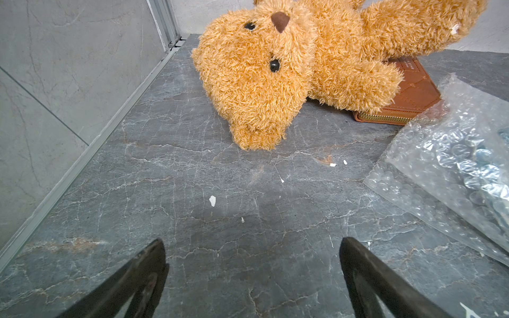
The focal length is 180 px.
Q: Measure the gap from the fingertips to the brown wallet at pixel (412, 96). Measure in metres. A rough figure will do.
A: ~0.25 meters
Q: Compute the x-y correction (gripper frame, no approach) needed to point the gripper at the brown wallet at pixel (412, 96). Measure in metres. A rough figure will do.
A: 0.19 meters right; 0.05 meters up
